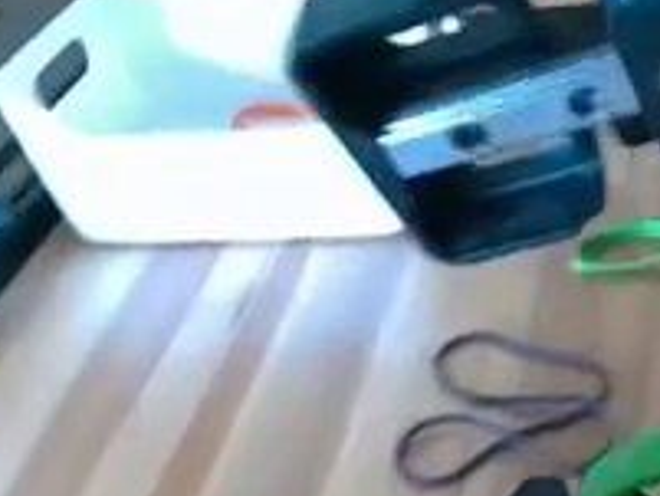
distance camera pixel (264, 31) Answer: 58.1 centimetres
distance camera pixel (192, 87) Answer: 60.3 centimetres
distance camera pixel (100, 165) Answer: 48.6 centimetres
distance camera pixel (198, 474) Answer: 37.2 centimetres
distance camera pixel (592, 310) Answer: 39.8 centimetres
